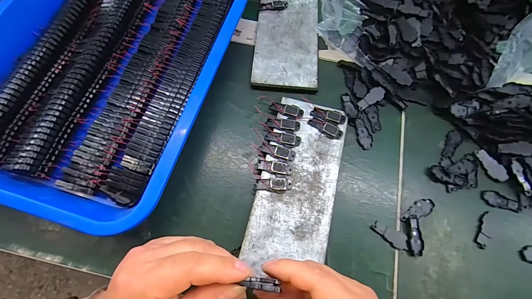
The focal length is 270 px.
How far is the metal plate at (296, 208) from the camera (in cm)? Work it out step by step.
Edge pixels: (310, 103), (263, 276)
True size ≈ 18.7 cm
Size in the image = √((310 − 263)² + (276 − 103)²) = 179 px
Distance from the camera = focal length × true size / size in the image = 270 × 18.7 / 179 = 28.2 cm
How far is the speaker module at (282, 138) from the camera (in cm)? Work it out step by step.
Edge pixels: (264, 135), (300, 141)
True size ≈ 4.0 cm
Size in the image = √((300 − 264)² + (141 − 135)²) = 36 px
Distance from the camera = focal length × true size / size in the image = 270 × 4.0 / 36 = 30.0 cm
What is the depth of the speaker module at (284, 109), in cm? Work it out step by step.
Edge pixels: (269, 105), (303, 113)
True size ≈ 4.0 cm
Size in the image = √((303 − 269)² + (113 − 105)²) = 35 px
Distance from the camera = focal length × true size / size in the image = 270 × 4.0 / 35 = 30.9 cm
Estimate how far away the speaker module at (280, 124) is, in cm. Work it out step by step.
Edge pixels: (265, 122), (300, 127)
True size ≈ 3.9 cm
Size in the image = √((300 − 265)² + (127 − 122)²) = 35 px
Distance from the camera = focal length × true size / size in the image = 270 × 3.9 / 35 = 30.1 cm
